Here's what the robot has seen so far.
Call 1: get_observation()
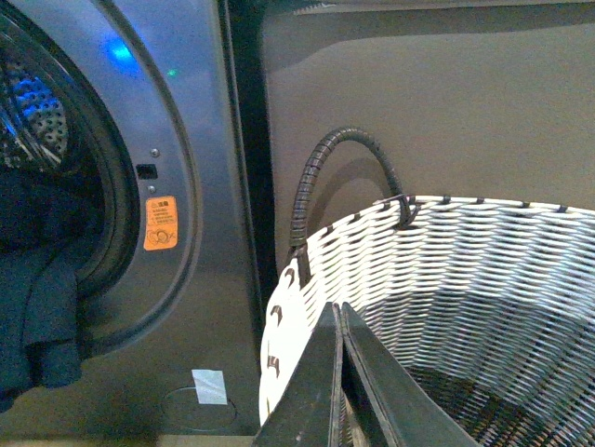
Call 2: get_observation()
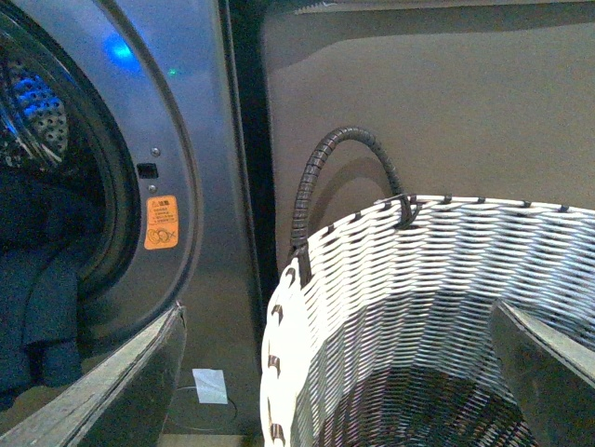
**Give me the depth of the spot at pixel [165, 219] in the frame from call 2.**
37.5 centimeters

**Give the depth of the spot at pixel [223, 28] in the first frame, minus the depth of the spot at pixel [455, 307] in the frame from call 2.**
-13.7 centimeters

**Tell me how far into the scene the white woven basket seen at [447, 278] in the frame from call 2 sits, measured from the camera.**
40.8 centimeters

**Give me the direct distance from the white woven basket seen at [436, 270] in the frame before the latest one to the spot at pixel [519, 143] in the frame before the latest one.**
14.9 centimeters

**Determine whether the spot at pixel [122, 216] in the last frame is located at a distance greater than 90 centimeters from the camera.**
no

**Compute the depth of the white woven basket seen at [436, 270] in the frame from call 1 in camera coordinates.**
40.3 centimeters

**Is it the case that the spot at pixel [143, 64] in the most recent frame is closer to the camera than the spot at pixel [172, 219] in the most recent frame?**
yes

